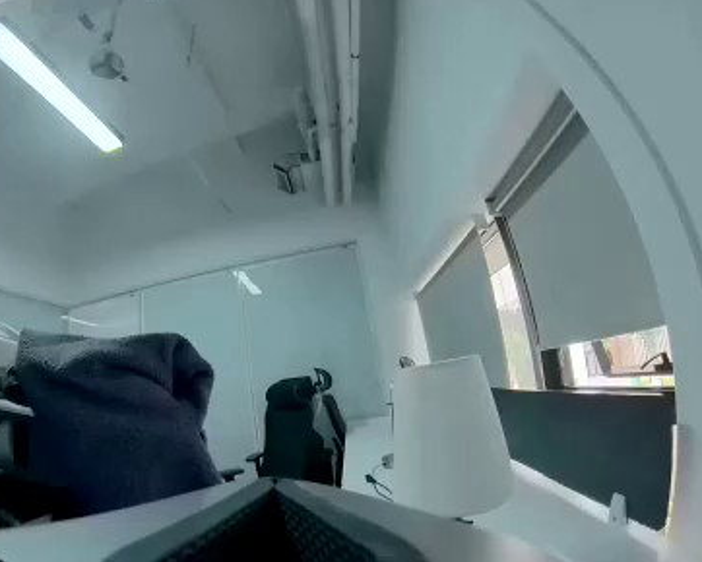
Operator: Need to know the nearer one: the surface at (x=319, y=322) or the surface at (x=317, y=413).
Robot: The surface at (x=317, y=413)
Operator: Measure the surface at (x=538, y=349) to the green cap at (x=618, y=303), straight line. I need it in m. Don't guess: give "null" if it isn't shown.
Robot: null
